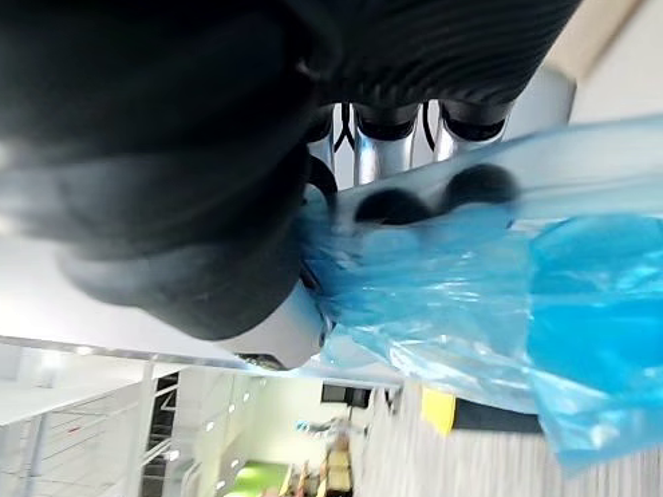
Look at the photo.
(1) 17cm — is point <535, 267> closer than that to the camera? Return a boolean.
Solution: True
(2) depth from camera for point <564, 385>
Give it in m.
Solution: Somewhere near 0.073m.
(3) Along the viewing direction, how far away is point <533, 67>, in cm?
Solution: About 9.2cm.
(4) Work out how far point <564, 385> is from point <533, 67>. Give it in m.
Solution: It's about 0.070m.
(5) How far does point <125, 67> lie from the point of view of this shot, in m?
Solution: It's roughly 0.038m from the lens.
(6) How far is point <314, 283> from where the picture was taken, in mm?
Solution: Approximately 123mm.
